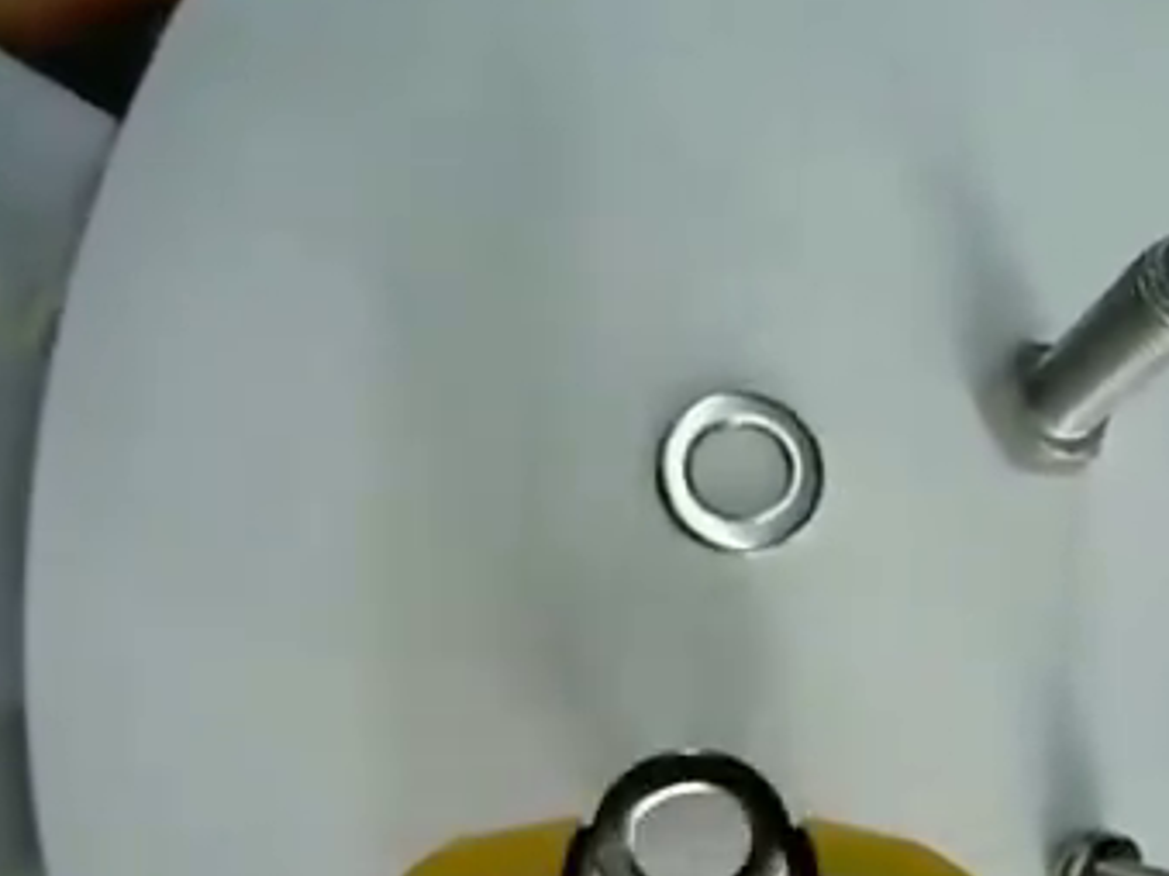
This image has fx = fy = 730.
required jaw opening for the small washer near column 725, row 408 ... 3.4 cm
